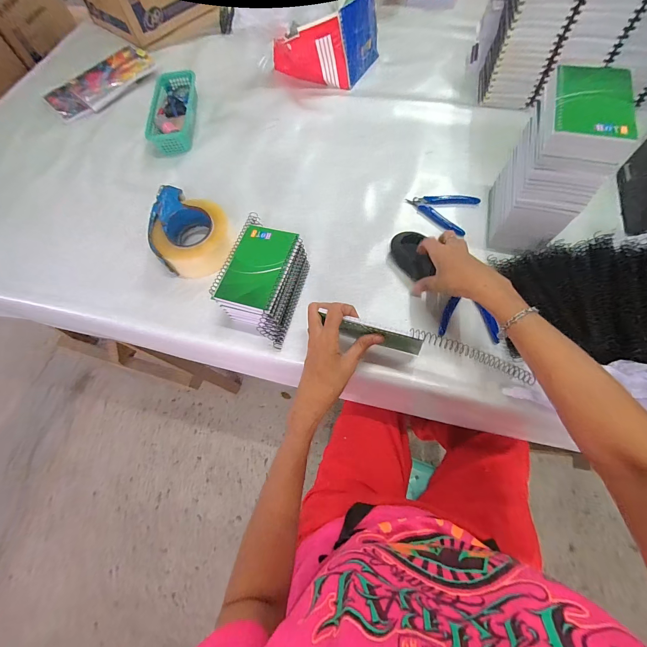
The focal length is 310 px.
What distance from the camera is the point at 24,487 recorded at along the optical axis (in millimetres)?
1080

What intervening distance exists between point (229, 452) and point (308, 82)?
1155 millimetres

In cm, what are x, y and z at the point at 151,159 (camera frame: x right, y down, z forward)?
(-36.5, -34.7, 65.9)

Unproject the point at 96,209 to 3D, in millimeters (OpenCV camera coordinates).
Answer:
(-428, -215, 587)

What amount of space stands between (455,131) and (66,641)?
1.669m

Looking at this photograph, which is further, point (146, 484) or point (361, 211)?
point (146, 484)

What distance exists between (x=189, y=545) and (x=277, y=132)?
1.233m

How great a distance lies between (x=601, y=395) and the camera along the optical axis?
0.938ft

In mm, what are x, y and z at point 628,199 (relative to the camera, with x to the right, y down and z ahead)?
(499, -203, 510)

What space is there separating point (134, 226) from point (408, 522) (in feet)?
2.135

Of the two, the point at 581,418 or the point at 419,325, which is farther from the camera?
the point at 419,325

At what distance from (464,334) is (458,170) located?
1.075ft

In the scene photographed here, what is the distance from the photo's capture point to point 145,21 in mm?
768

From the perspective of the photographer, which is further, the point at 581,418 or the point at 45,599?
the point at 45,599

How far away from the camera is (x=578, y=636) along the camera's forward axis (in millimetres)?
206

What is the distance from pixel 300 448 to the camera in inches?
13.89

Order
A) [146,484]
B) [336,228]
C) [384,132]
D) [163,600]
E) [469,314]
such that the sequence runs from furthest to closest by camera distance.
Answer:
[146,484], [163,600], [384,132], [336,228], [469,314]

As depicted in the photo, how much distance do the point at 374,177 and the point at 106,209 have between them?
1.670 feet

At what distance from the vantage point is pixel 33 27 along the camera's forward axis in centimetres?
86.6

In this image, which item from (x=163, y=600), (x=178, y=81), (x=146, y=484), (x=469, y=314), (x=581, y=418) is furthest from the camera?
(x=146, y=484)

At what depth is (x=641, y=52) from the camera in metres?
0.525

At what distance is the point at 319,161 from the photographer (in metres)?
0.604

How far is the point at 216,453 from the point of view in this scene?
1.141 metres
